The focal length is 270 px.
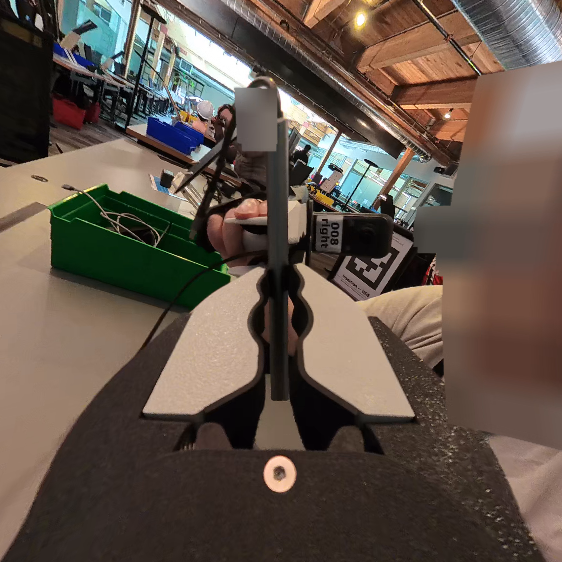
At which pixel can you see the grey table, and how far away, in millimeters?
[34,347], 313 millimeters

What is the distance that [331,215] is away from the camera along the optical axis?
288 millimetres

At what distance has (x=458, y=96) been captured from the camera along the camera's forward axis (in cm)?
452.5

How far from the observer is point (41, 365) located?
301 millimetres

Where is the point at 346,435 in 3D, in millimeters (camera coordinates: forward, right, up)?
(58, 15, -34)

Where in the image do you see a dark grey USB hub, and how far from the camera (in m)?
(278, 189), 0.115 m

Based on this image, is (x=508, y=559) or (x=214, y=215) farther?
(x=214, y=215)

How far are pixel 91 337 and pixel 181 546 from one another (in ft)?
1.323

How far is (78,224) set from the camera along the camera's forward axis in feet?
1.303

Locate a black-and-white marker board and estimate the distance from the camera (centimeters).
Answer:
[371,268], 92.4 centimeters

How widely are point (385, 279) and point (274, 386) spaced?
0.824 meters

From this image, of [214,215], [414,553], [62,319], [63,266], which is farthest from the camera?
[63,266]

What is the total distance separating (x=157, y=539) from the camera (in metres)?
0.041

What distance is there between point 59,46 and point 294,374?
16.634 ft

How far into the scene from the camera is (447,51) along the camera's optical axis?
4023mm

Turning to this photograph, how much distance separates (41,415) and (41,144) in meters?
1.494

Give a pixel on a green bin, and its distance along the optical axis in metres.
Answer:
(120, 255), 0.431 metres

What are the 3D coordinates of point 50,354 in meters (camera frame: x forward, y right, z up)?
(0.315, -0.272, -0.088)

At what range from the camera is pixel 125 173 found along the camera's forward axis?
1.101 meters

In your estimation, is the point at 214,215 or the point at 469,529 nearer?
the point at 469,529

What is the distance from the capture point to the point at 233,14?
498.6cm

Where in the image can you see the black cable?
(166, 311)
